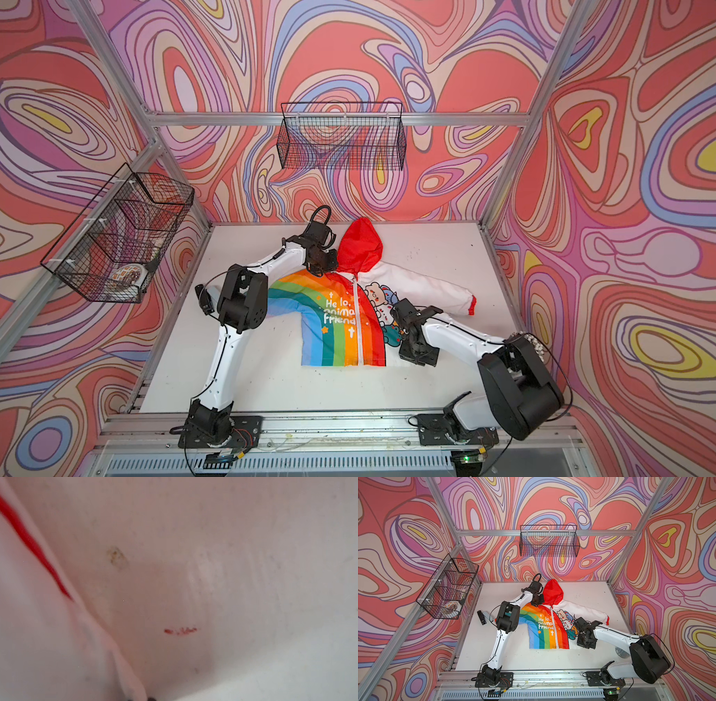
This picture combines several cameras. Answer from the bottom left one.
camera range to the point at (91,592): 7.5 centimetres
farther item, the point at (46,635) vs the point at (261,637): the point at (261,637)
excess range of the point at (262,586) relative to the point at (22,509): 2.9 centimetres
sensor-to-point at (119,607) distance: 7.9 centimetres
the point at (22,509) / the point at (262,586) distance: 8.2 centimetres
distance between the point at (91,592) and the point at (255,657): 7.0 centimetres
